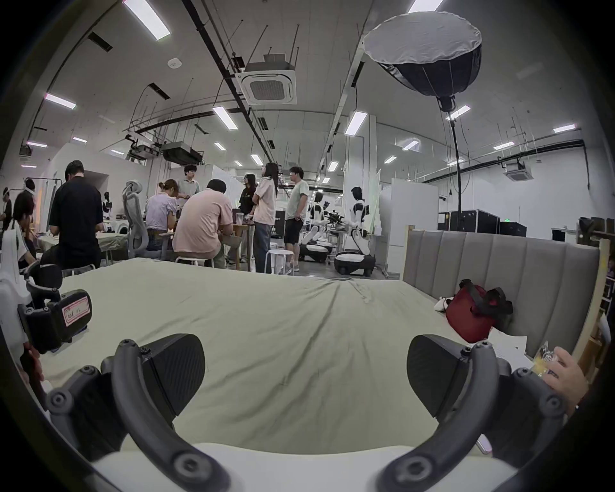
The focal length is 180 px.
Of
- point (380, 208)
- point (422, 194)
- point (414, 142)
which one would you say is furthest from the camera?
point (414, 142)

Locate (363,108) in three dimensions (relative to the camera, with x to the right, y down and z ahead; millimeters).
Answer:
(1877, -4614, 4780)

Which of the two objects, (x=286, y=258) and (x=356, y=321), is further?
(x=286, y=258)

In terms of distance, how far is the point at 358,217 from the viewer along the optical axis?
293.8 cm

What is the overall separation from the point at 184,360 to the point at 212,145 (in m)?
8.366

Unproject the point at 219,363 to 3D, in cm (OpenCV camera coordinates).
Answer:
(-19.2, 25.7, 31.6)

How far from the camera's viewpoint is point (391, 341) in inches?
17.81

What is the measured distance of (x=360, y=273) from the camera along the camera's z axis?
297.9cm

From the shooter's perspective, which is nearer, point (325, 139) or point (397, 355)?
point (397, 355)

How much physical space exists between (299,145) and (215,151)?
3591 millimetres

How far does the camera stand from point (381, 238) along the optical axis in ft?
11.042

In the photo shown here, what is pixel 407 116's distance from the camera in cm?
458.7

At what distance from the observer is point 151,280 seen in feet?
2.212

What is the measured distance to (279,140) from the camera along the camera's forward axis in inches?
263.34

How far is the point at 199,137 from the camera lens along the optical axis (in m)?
5.589

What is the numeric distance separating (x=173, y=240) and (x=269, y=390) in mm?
1517

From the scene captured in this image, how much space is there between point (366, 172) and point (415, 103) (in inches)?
114.95

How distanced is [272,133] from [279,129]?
1.128 feet

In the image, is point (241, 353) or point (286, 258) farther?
point (286, 258)

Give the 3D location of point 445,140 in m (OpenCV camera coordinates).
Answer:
(5.595, -4.277, 5.183)

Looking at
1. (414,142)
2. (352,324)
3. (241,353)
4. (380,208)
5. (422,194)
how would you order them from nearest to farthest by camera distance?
1. (241,353)
2. (352,324)
3. (422,194)
4. (380,208)
5. (414,142)

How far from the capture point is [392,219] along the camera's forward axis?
2.967 meters

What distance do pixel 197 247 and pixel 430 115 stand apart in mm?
7099
